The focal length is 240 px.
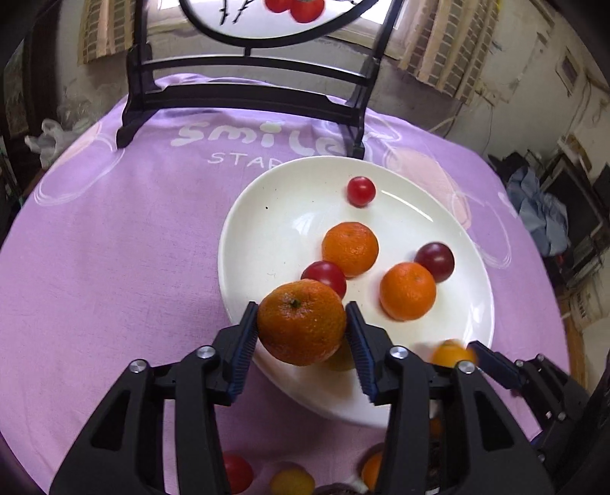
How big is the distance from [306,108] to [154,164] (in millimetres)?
220

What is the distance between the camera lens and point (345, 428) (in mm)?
125

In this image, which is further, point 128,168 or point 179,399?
point 128,168

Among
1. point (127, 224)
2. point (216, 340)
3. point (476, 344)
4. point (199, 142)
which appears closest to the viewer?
point (216, 340)

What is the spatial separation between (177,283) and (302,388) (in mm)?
118

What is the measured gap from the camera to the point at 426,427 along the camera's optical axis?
0.042 meters

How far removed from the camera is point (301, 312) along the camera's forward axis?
0.098 m

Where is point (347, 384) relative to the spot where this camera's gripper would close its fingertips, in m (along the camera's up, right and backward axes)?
(-0.053, 0.030, -0.005)

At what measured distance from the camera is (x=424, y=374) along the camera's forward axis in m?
0.063

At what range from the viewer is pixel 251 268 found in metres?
0.169

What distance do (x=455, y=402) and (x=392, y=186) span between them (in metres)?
0.241

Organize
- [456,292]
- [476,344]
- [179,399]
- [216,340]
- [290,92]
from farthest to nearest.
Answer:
[290,92], [456,292], [476,344], [216,340], [179,399]

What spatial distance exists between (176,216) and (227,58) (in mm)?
228

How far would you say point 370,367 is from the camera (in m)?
0.071

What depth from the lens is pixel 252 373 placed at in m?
0.138

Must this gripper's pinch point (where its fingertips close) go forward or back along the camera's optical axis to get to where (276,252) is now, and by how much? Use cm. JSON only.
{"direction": "forward", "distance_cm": 5.9}

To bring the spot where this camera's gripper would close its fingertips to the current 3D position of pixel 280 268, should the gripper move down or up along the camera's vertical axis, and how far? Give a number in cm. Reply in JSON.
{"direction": "up", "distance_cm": 2.1}

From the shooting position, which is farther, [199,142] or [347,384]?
[199,142]

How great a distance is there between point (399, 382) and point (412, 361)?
0.036ft

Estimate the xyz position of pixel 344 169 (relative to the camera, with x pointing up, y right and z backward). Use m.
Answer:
(0.089, 0.047, -0.242)

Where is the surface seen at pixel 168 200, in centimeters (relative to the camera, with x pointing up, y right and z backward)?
(4.9, -12.8, -19.6)

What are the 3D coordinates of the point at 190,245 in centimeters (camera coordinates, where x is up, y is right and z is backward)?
(0.4, -9.1, -17.8)

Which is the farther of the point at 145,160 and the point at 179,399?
the point at 145,160

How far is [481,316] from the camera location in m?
0.170

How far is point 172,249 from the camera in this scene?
0.566 feet

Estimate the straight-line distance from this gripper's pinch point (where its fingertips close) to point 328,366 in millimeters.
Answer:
40
